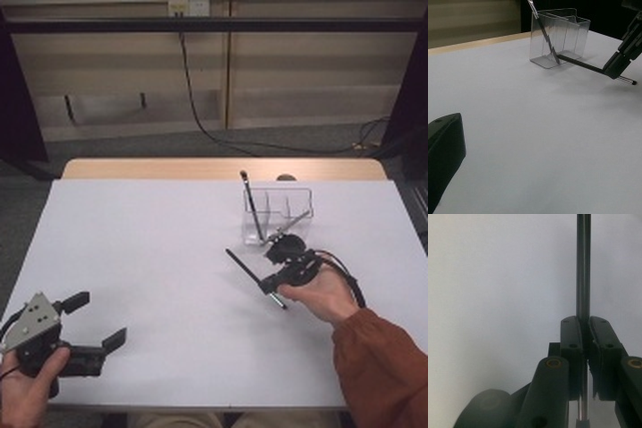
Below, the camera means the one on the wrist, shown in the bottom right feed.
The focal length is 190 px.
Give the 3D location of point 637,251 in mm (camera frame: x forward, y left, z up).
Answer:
(134, -76, 52)

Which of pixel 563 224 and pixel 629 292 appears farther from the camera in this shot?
pixel 563 224

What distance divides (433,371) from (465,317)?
49 millimetres

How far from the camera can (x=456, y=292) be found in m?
0.172

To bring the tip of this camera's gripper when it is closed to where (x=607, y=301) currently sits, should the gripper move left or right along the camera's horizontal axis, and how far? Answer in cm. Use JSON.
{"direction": "right", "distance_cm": 2.6}

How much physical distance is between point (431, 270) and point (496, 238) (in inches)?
2.49

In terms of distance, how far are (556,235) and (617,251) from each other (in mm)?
50

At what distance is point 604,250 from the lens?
0.141 m

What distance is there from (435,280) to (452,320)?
4.0 centimetres

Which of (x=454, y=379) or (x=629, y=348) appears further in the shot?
(x=454, y=379)

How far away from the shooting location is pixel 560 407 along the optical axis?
4.9 centimetres

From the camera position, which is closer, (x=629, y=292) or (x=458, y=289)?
(x=629, y=292)

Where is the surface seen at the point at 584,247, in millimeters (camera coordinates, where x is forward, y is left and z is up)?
(84, -22, 33)

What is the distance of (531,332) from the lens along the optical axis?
0.483ft

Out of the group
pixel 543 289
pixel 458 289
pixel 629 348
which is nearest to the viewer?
pixel 629 348

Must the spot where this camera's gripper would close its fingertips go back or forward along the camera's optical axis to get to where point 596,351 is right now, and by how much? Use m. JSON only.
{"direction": "back", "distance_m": 0.035}

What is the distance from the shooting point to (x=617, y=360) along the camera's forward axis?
0.069 metres

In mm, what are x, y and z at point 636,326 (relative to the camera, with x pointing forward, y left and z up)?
(126, -71, -3)

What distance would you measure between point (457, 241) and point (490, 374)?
11.8 cm

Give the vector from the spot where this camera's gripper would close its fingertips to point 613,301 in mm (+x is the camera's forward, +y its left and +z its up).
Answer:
(24, -30, 20)

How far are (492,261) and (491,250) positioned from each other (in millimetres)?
11

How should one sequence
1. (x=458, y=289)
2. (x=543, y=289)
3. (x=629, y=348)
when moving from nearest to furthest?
1. (x=629, y=348)
2. (x=543, y=289)
3. (x=458, y=289)

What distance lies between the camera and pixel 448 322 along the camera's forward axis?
6.65 inches

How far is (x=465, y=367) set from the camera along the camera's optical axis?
0.519 feet

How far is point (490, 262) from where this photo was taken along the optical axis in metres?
0.167

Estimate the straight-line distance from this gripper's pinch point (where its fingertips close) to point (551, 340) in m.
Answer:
0.037

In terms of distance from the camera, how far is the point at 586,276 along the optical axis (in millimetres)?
85
